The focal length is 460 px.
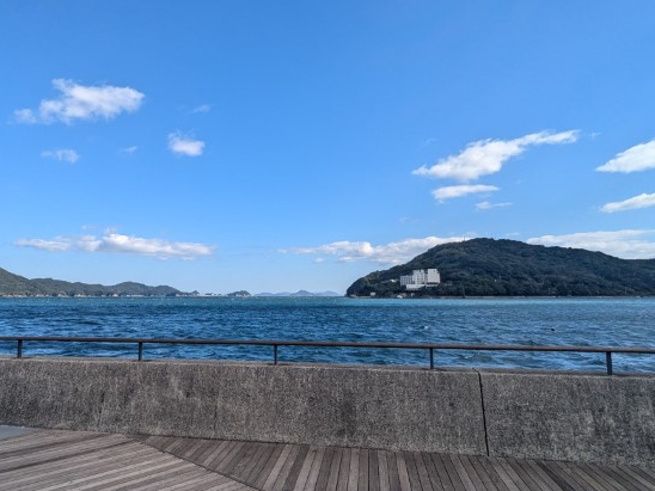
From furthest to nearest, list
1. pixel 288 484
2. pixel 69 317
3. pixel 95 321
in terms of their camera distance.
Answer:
pixel 69 317, pixel 95 321, pixel 288 484

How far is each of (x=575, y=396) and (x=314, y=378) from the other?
10.8ft

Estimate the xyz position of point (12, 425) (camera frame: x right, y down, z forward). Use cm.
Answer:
(-476, 274, 622)

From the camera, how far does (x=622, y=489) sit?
5175mm

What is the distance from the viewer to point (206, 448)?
5738mm

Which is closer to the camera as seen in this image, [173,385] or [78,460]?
[78,460]

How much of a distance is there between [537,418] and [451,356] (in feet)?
74.7

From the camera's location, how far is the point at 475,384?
6.32 m

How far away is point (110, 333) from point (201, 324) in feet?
45.8

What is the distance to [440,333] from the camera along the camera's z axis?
40716mm

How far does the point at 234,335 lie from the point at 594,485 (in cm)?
3245

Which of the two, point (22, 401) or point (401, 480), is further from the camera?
point (22, 401)

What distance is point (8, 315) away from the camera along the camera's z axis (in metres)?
63.3

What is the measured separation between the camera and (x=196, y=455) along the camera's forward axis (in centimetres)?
546

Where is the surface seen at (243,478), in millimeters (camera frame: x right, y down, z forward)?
(-934, 2560, 4829)

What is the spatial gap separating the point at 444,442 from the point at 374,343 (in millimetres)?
1568

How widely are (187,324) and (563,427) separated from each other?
157ft

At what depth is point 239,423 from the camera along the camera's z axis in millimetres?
6241

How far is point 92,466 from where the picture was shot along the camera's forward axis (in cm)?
485

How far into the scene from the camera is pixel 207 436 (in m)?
6.18

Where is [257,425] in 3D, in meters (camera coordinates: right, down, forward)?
(-1.00, 2.54, 6.23)

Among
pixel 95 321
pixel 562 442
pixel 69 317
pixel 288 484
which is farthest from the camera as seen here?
pixel 69 317
